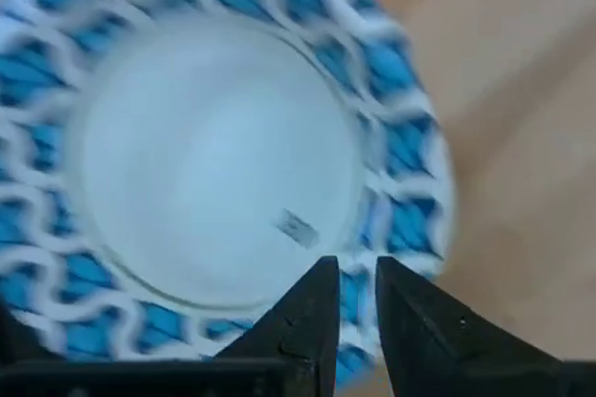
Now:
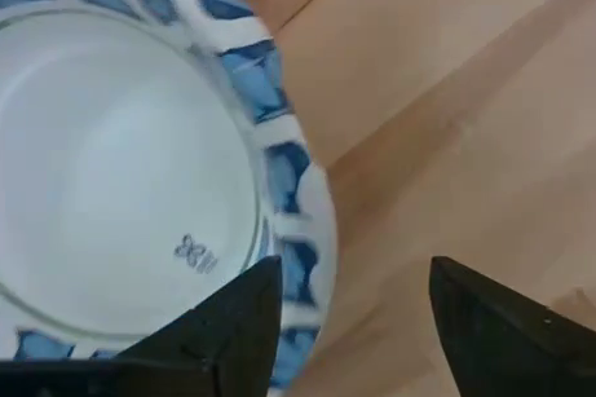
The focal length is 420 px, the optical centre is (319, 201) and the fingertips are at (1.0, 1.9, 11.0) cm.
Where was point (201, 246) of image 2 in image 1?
[300, 220]
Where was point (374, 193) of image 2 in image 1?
[469, 156]
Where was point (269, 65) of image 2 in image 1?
[405, 52]
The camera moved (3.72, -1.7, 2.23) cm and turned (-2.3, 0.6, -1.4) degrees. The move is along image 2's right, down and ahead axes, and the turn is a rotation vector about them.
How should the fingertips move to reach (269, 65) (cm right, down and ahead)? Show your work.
Same point in image 1: (405, 52)
Lens distortion: small
Without the rotation = (405, 52) rotated by (2.3, -0.6, 1.4) degrees = (406, 35)
Parallax in x = 406 - 269 = 137 px
Pixels from centre = 406 - 319 = 87 px
Depth = (focal length * move right - pixels from centre * move ahead) / parallax = (420 * 3.72 - 87 * 2.23) / 137 = (1562.4 - 194.01) / 137 = 1368.39 / 137 = 10.0 cm
Right of the camera = (x - centre x) * depth / focal length = (269 - 319) * 10.0 / 420 = -1.2 cm
Down from the camera = (y - centre y) * depth / focal length = (65 - 201) * 10.0 / 420 = -3.2 cm
Offset = (right, down, depth) - fingertips = (-1.2, -3.2, 10.0) - (1.0, 1.9, 11.0) = (-2.2, -5.1, -1.0) cm
Between the fingers? no
